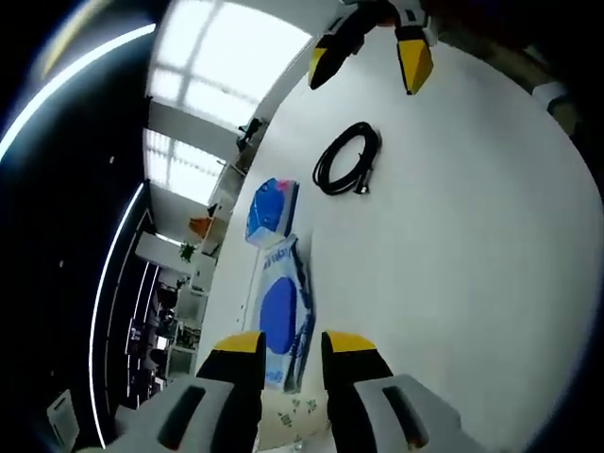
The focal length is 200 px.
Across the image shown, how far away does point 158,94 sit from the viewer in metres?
1.94

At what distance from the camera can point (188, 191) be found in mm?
4399

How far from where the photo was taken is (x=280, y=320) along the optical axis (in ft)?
0.87

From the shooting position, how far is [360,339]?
91 millimetres

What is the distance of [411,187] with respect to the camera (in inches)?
6.96

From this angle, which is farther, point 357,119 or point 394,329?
point 357,119

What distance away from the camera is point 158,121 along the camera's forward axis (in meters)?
2.44

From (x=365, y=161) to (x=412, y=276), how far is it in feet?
0.52

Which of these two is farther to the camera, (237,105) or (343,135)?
(237,105)

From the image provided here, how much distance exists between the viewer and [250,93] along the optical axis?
207.8 cm

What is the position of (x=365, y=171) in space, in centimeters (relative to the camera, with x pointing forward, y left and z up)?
(23.9, -8.7, 8.8)

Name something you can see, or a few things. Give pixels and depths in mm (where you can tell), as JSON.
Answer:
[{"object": "white table", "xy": [453, 264], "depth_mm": 119}, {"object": "flat blue-and-white packet", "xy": [280, 316], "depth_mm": 269}, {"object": "blue pouch", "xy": [272, 209], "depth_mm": 384}, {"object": "black coiled cable", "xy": [347, 159]}]

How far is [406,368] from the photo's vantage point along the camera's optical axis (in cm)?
11.6

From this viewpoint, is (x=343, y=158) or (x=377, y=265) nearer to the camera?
(x=377, y=265)

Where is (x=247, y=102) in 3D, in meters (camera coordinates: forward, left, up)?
(2.211, 0.698, 1.870)

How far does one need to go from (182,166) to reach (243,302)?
428.8 cm

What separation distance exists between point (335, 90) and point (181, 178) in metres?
4.62

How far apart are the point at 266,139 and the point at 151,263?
553.9 centimetres
